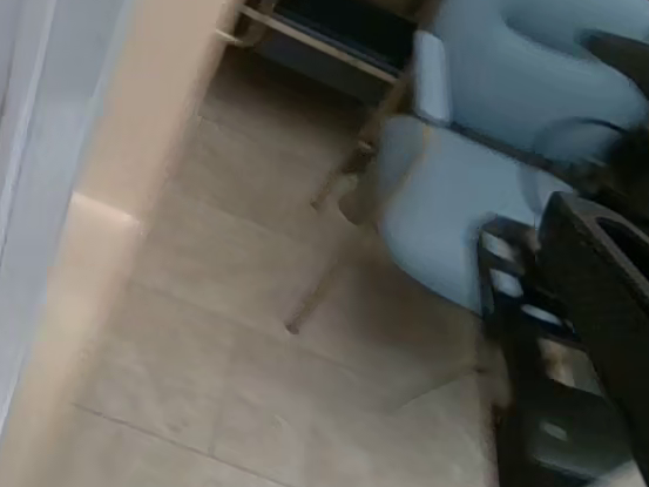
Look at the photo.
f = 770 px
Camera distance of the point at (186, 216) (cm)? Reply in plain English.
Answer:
In this image, the depth of the point at (186, 216) is roughly 188.0 cm.
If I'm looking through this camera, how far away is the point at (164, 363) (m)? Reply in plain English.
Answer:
From where the picture was taken, the point at (164, 363) is about 1.568 m away.
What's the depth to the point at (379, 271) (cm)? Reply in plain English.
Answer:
Measured from the camera, the point at (379, 271) is 210.4 cm away.
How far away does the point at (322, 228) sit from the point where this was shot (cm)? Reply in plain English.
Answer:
In this image, the depth of the point at (322, 228) is roughly 211.2 cm.
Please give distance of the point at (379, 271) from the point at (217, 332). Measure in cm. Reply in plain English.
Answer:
A string stretched from the point at (379, 271) to the point at (217, 332) would measure 57.0 cm.
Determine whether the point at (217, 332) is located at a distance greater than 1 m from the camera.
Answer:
Yes
